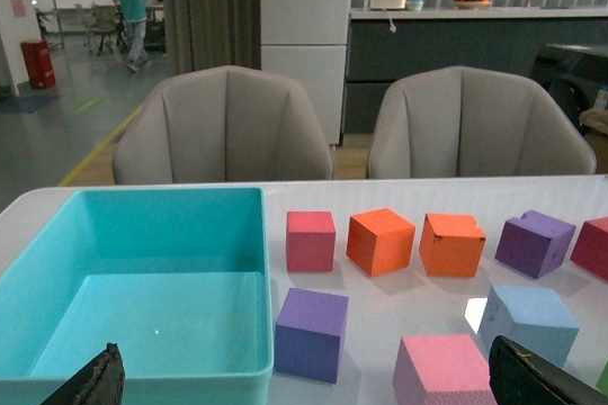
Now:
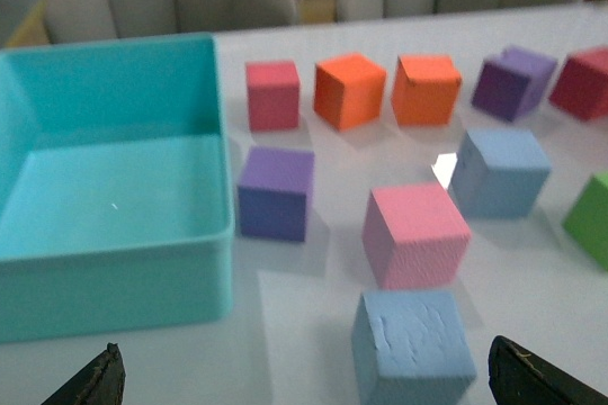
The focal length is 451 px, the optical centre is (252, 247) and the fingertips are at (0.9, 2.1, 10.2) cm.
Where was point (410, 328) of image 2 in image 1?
out of view
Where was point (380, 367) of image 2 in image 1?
out of view
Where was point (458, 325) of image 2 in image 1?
out of view
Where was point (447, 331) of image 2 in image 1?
out of view
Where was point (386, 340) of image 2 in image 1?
out of view
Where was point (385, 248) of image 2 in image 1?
[416, 396]
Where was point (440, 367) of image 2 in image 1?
out of view
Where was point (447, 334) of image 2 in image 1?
out of view
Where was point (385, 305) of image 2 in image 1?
out of view
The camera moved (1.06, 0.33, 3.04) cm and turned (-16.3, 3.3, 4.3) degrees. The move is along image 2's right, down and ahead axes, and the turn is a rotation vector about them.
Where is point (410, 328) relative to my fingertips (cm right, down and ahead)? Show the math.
Same point in image 1: out of view, so can't triangulate
Depth by eye ~ 27.2 cm
Right of the camera = (x - centre x) * depth / focal length = (410 - 252) * 27.2 / 451 = 9.5 cm
Down from the camera = (y - centre y) * depth / focal length = (328 - 247) * 27.2 / 451 = 4.9 cm
Offset = (right, down, depth) - fingertips = (9.5, 4.9, 27.2) - (0.9, 2.1, 10.2) = (8.6, 2.8, 17.0) cm
Is that point where the fingertips would close? no
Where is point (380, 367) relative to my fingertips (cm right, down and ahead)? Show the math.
Same point in image 1: out of view, so can't triangulate
Depth by eye ~ 25.6 cm
Right of the camera = (x - centre x) * depth / focal length = (380 - 252) * 25.6 / 451 = 7.3 cm
Down from the camera = (y - centre y) * depth / focal length = (367 - 247) * 25.6 / 451 = 6.8 cm
Offset = (right, down, depth) - fingertips = (7.3, 6.8, 25.6) - (0.9, 2.1, 10.2) = (6.4, 4.7, 15.4) cm
Is that point where the fingertips would close? no
